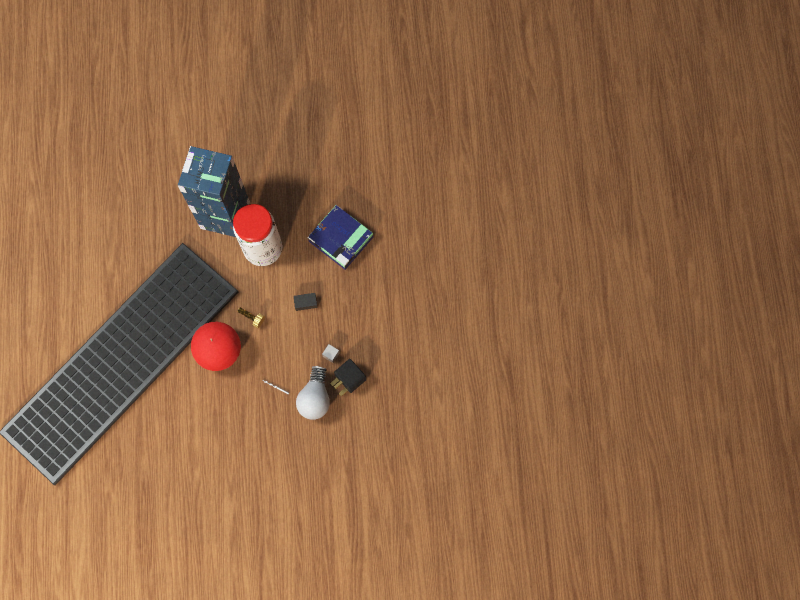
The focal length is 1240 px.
Between the keyboard near (117, 364) and the bulb near (314, 396), the distance is 0.3 m.
The z-distance from the camera to the bulb near (314, 396) is 2.0 m.
The image puts the keyboard near (117, 364) at a depth of 2.0 m.
The surface at (159, 288) has a depth from the camera of 2.1 m.
The camera is separated from the box near (212, 189) by 1.9 m.
